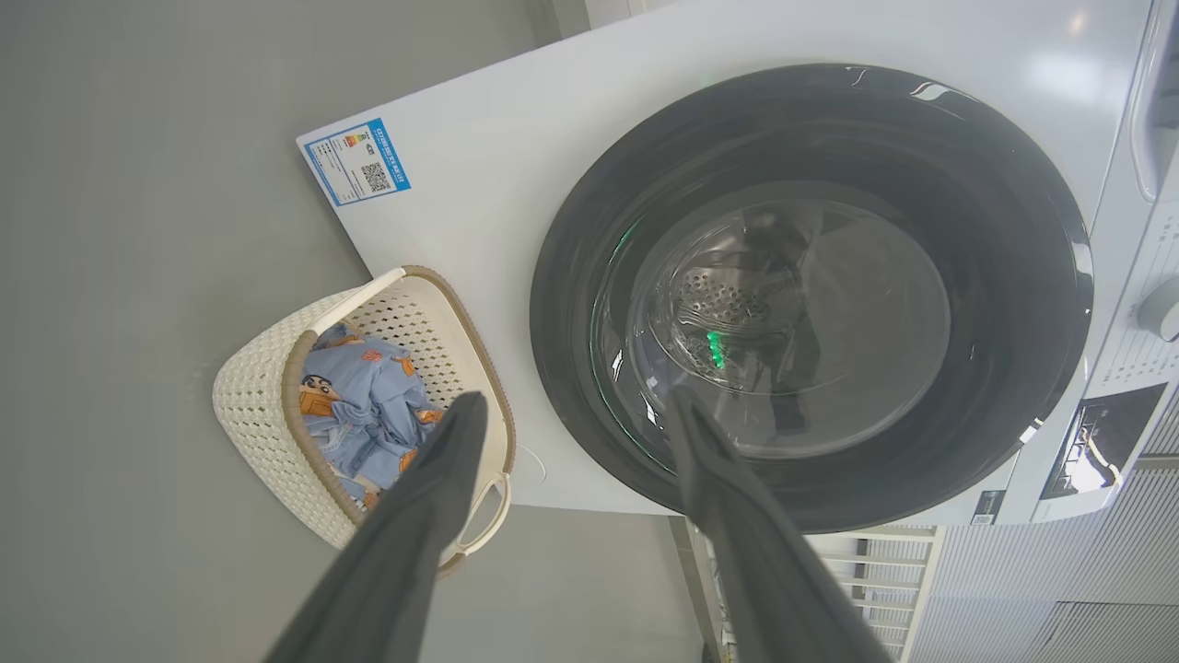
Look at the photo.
**How wide is the warning sticker at pixel (354, 157) from the gripper's point of view?**
approx. 6.4 centimeters

**Which is nearer to us in this shot, the basket at pixel (402, 309) or the white washing machine at pixel (792, 205)?**
the white washing machine

**what depth is the warning sticker at pixel (354, 157) at**
approx. 42.7 centimeters

**What's the distance between the warning sticker at pixel (354, 157) and the white washing machine at pixel (792, 205)?**
approx. 40.1 centimeters

